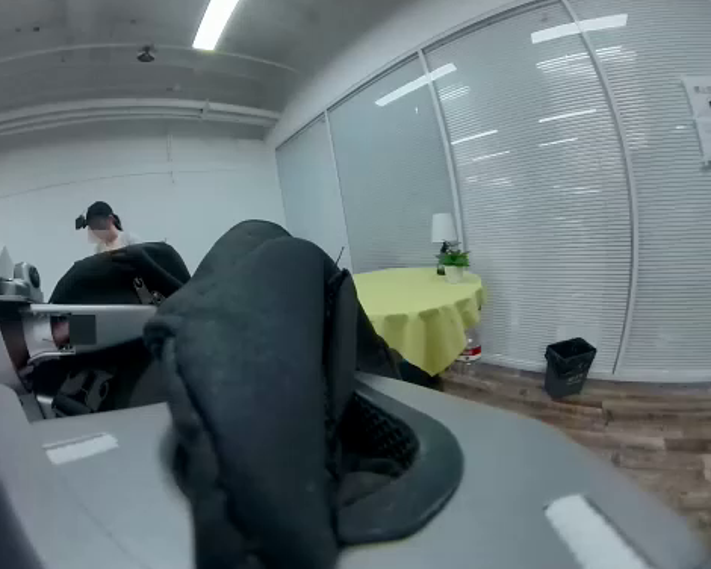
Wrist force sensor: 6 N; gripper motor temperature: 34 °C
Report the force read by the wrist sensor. 6 N
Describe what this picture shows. A wide-angle view of an indoor room with a dark backpack on a pale surface in front, a table with a yellow-green cloth, a black bin by glass partitions with blinds, and a person in a dark cap in the background.
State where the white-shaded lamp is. The lamp is on the cloth-covered table, next to a small green plant.
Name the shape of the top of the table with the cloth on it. Round
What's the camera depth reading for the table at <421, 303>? Roughly 1.03m.
